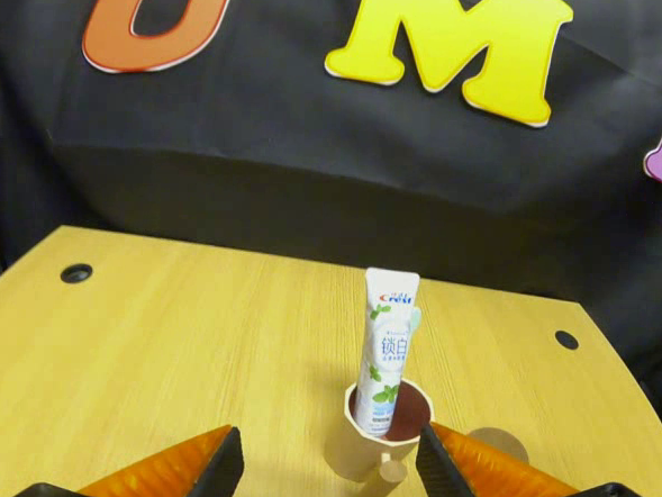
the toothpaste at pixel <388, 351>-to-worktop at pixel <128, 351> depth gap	12.3 centimeters
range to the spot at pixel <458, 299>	54.8 centimeters
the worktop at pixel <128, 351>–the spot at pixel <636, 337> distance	90.0 centimeters
